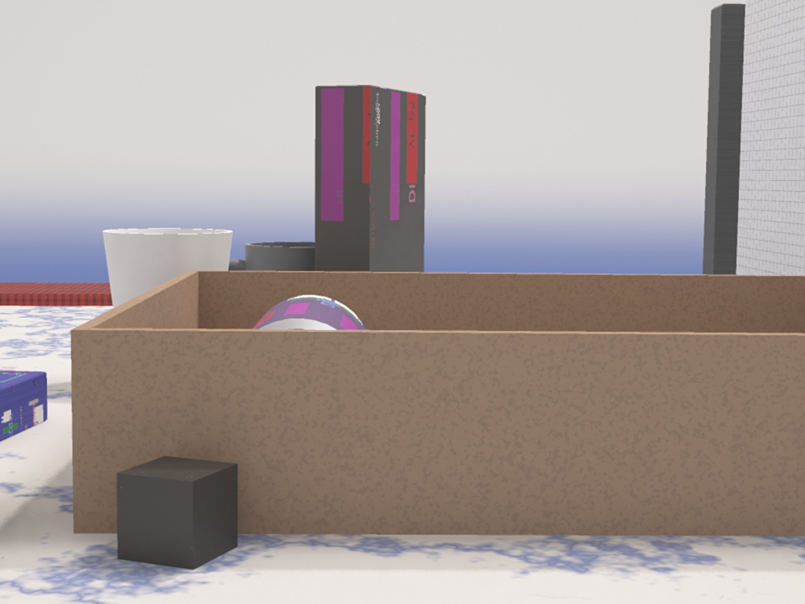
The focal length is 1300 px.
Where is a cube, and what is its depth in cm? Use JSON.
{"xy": [177, 511], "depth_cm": 43.4}
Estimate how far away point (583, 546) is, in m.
0.466
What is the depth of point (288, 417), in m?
0.474
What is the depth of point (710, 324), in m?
0.771
